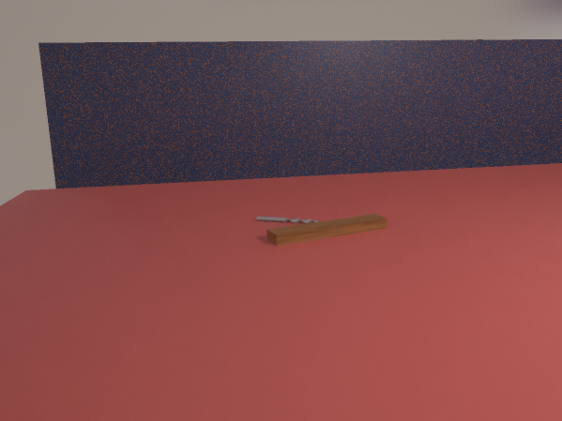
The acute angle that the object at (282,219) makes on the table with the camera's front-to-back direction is 70°.
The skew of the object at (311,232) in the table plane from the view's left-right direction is 23°.
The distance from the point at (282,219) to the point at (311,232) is 7.1 centimeters.
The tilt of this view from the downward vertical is 76°.
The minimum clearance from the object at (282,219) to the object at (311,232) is 2.3 centimeters.
